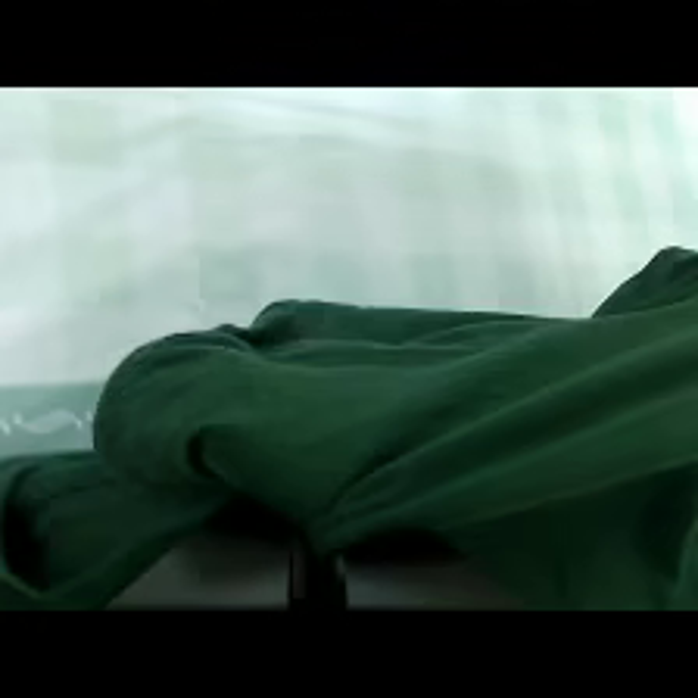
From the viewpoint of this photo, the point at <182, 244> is 43 centimeters away.
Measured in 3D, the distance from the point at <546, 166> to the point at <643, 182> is 12 centimeters.
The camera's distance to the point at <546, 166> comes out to 59 centimeters.
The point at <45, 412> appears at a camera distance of 37 centimeters.
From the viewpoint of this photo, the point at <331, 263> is 47 centimeters away.
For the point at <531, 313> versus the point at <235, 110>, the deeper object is the point at <531, 313>.
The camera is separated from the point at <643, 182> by 65 centimeters.
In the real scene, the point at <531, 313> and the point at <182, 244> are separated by 27 centimeters, point to point.
